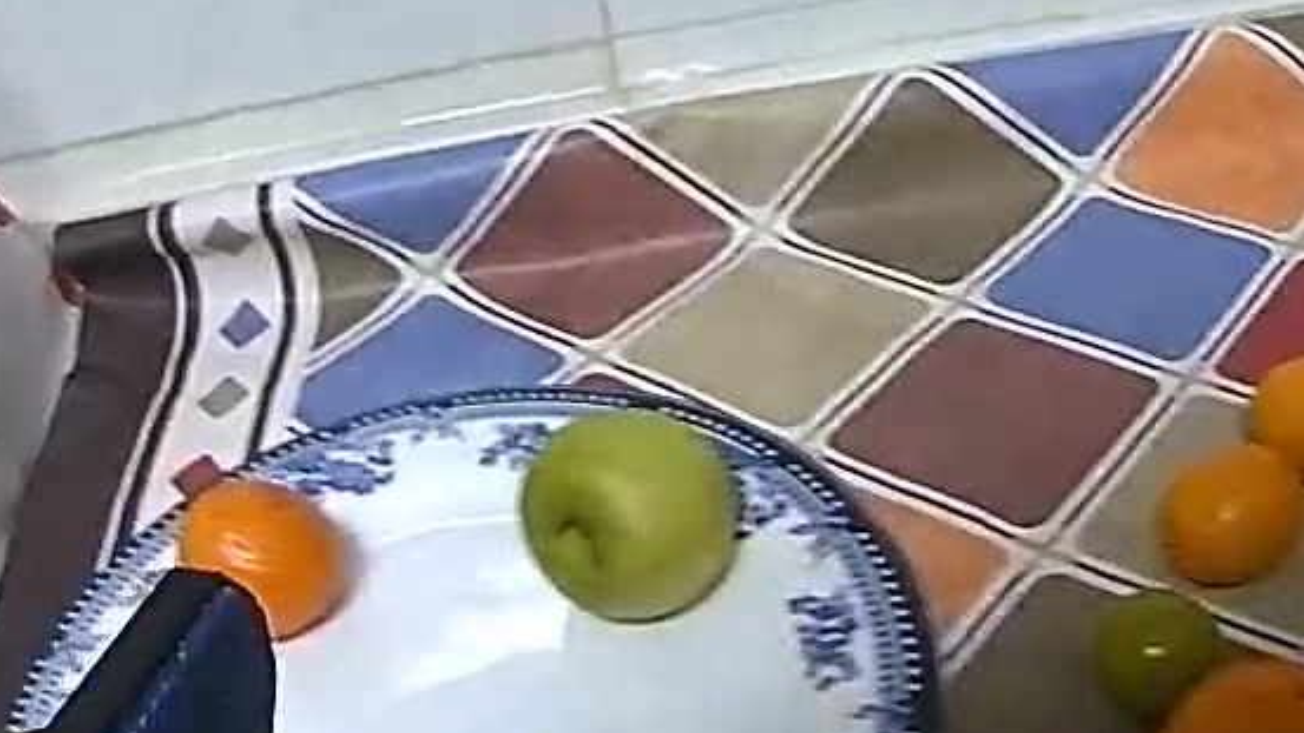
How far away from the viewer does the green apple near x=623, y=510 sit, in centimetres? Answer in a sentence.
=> The camera depth at the green apple near x=623, y=510 is 30.9 cm.
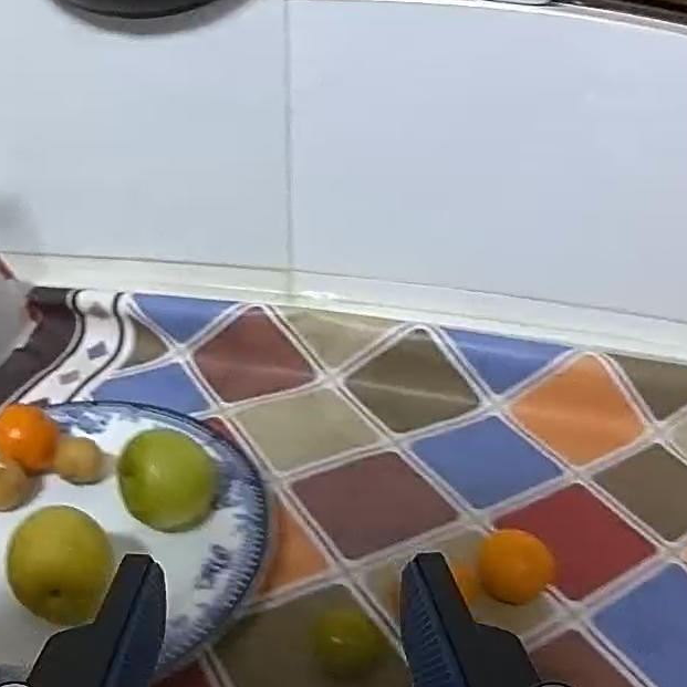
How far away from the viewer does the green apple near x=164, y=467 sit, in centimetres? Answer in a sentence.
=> The camera depth at the green apple near x=164, y=467 is 31.5 cm.
